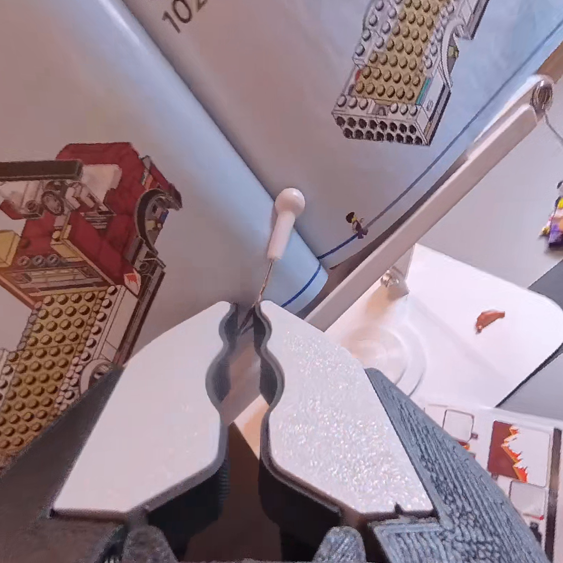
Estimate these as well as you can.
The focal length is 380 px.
Give the depth of the sticker sheet at x=506, y=454 relative to the camera.
Options: 6.8 cm | 12.5 cm | 3.7 cm | 23.0 cm
23.0 cm
Is the white book stand at x=481, y=350 nearer than 50 cm to the camera or not?
Options: No | Yes
Yes
Looking at this photo, what's the depth of the open instruction booklet at x=66, y=133?
Options: 42.4 cm | 21.1 cm | 5.2 cm | 10.5 cm
10.5 cm
Given pixel x=351, y=171 and pixel x=491, y=179, return the one closer to the camera.
Options: pixel x=491, y=179 | pixel x=351, y=171
pixel x=351, y=171
how far away is pixel x=198, y=262 from the camera in this shot
Options: 6.0 cm | 12.4 cm
12.4 cm
